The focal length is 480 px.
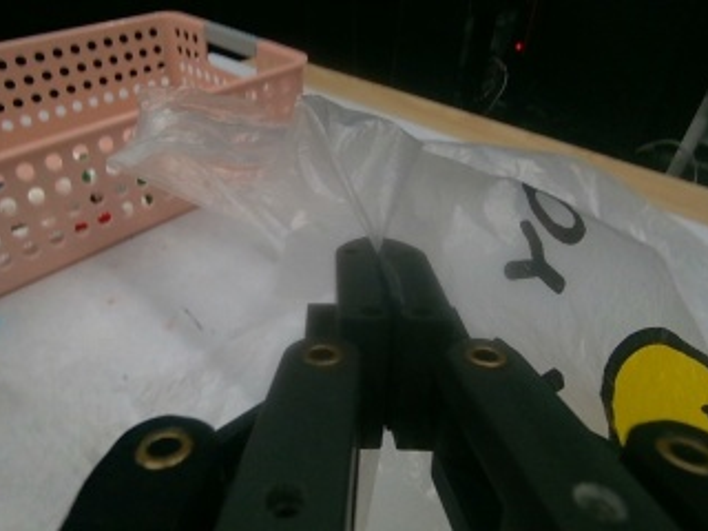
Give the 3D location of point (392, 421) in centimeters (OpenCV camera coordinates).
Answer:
(0.6, 2.6, 8.1)

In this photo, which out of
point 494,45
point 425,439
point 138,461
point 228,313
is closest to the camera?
point 138,461

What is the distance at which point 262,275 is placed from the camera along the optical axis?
0.290 m

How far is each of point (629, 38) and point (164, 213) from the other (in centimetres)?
167.6

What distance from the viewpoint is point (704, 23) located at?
1.327m

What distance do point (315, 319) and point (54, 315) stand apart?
0.790 ft

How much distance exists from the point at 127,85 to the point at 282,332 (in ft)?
1.138

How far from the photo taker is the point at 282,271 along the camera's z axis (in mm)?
292

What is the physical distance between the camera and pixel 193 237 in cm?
32.0

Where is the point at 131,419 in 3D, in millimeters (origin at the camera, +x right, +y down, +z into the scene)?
(-101, 70, 214)

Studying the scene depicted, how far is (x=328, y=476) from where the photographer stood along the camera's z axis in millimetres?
49

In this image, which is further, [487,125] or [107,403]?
[487,125]

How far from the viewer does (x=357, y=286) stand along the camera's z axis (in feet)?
0.293

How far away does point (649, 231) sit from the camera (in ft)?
1.050

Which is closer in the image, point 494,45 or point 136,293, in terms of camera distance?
point 136,293

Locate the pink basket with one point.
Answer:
(36, 142)

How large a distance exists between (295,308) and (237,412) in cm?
6.8

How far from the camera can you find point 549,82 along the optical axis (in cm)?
179.6
